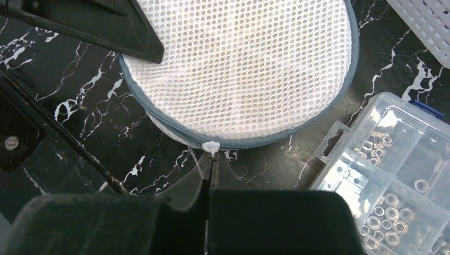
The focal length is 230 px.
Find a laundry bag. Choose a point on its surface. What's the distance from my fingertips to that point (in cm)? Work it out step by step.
Where the fingertips would meet: at (213, 157), depth ≈ 14.9 cm
Laundry bag: at (253, 74), depth ≈ 15.3 cm
Forward = object depth - fingertip depth = 15.3 - 14.9 = 0.4 cm
Right of the fingertips ≈ 2.7 cm
Down from the fingertips ≈ -5.5 cm
Distance = √(forward² + right² + down²) = √(0.4² + 2.7² + (-5.5)²) = 6.1 cm
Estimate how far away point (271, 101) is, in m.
0.148
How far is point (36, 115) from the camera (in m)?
0.313
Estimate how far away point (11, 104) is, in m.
0.320
